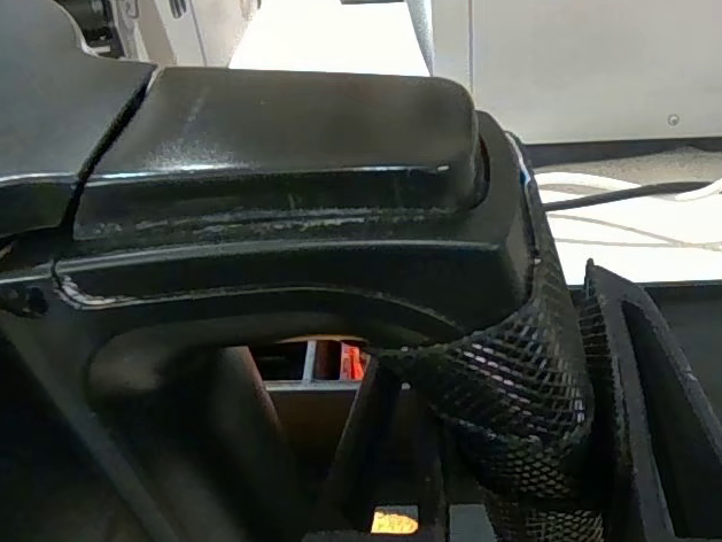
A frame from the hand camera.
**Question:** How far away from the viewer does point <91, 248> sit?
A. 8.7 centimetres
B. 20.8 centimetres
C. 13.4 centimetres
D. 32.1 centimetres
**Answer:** A

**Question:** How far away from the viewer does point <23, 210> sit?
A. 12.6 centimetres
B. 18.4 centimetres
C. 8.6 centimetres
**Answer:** C

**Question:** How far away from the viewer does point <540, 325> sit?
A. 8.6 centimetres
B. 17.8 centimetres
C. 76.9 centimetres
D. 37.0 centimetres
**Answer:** A

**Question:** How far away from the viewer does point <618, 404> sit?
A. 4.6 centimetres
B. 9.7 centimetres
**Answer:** B

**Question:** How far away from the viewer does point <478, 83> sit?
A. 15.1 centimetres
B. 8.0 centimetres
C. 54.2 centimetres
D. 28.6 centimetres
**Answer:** C

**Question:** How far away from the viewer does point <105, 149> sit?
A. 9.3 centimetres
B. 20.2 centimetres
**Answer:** A

